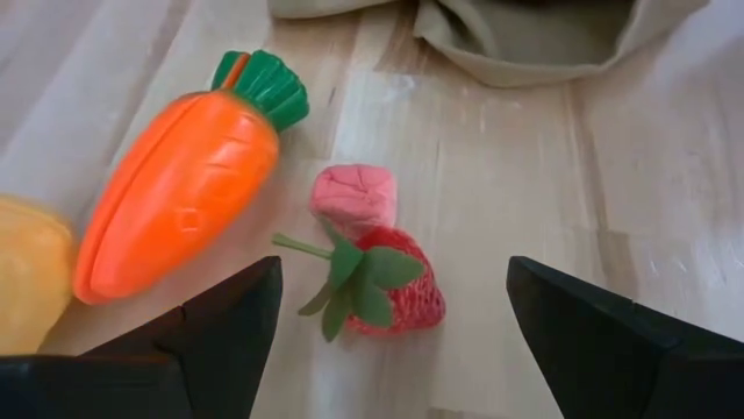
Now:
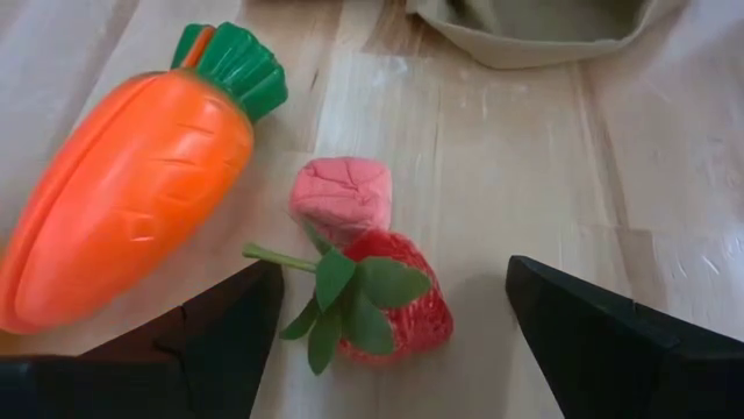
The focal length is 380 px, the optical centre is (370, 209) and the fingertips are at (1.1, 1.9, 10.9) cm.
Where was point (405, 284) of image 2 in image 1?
[403, 269]
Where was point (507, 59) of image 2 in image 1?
[502, 80]
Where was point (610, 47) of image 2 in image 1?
[593, 70]
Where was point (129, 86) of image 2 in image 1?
[180, 104]
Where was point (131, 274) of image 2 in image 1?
[179, 257]
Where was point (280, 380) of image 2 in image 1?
[296, 348]
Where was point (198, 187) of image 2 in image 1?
[234, 188]
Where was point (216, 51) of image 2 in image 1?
[250, 75]
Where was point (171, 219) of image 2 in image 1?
[212, 213]
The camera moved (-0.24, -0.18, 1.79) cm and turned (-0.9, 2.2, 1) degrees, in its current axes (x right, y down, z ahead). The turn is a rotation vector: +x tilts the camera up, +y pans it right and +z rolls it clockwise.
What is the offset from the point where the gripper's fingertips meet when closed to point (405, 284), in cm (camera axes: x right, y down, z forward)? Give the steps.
Match in image 1: (403, 269)
Lens distortion: small
Without the rotation = (403, 269) rotated by (0.9, -2.2, -1) degrees = (389, 262)
Shift in y = 262 - 284 = -22 px
Pixels from centre = 262 - 209 = 53 px
Depth = (focal length * move down - pixels from centre * move ahead) / shift = (380 * (-0.18) - 53 * 1.79) / (-22) = (-68.4 - 94.87) / (-22) = -163.27 / (-22) = 7.4 cm
Right of the camera = (x - centre x) * depth / focal length = (405 - 370) * 7.4 / 380 = 0.7 cm
Down from the camera = (y - centre y) * depth / focal length = (284 - 209) * 7.4 / 380 = 1.5 cm
Offset = (right, down, depth) - fingertips = (0.7, 1.5, 7.4) - (1.1, 1.9, 10.9) = (-0.4, -0.4, -3.5) cm
Between the fingers? maybe
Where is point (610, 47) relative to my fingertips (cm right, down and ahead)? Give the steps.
Match in image 1: (593, 70)
Lens distortion: small
Without the rotation = (593, 70) rotated by (0.9, -2.2, -1) degrees = (573, 63)
Shift in x = 573 - 610 = -37 px
Pixels from centre = 573 - 370 = 203 px
Depth = (focal length * move right - pixels from centre * move ahead) / shift = (380 * (-0.24) - 203 * 1.79) / (-37) = (-91.2 - 363.37) / (-37) = -454.57 / (-37) = 12.3 cm
Right of the camera = (x - centre x) * depth / focal length = (610 - 370) * 12.3 / 380 = 7.8 cm
Down from the camera = (y - centre y) * depth / focal length = (47 - 209) * 12.3 / 380 = -5.2 cm
Offset = (right, down, depth) - fingertips = (7.8, -5.2, 12.3) - (1.1, 1.9, 10.9) = (6.7, -7.1, 1.4) cm
Between the fingers? no
